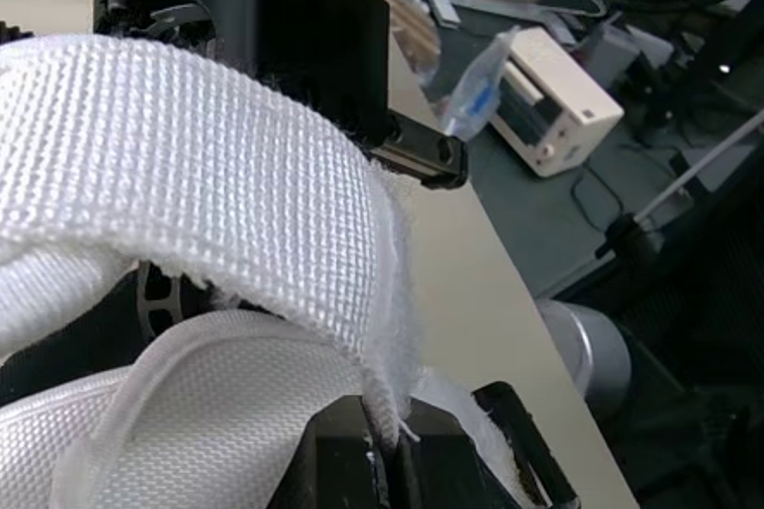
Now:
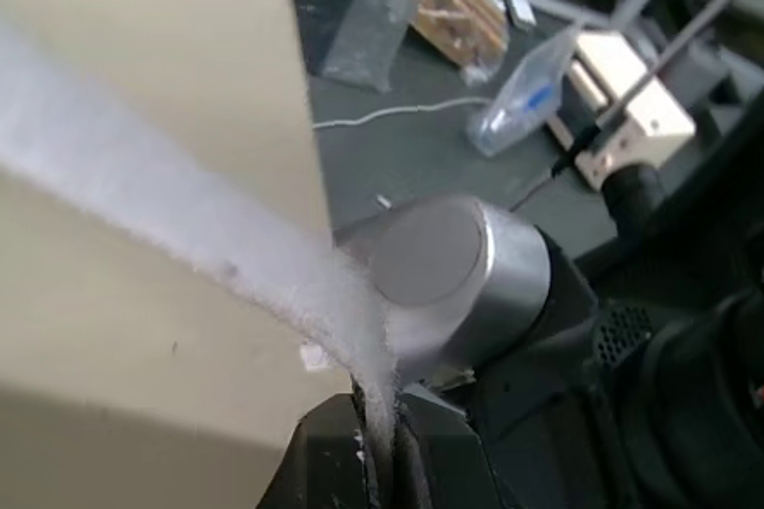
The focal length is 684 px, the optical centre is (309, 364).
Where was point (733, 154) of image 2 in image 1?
[726, 211]
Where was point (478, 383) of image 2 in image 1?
hidden
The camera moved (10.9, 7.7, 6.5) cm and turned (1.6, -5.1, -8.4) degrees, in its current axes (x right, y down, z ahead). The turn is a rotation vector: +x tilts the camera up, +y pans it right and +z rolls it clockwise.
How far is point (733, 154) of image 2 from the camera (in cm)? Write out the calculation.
Match in image 1: (726, 211)
Lens distortion: small
With the camera's turn undone = (726, 211) rotated by (-1.6, 5.1, 8.4) degrees = (830, 293)
Disparity in y = 293 - 154 = 139 px
Pixels from centre = 293 - 364 = -71 px
Depth = (focal length * move down - pixels from centre * move ahead) / disparity = (684 * 7.7 - (-71) * 6.5) / 139 = (5266.8 - (-461.5)) / 139 = 5728.3 / 139 = 41.2 cm
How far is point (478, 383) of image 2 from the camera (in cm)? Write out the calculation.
Match in image 1: hidden, so can't triangulate
Depth ~ 30.5 cm
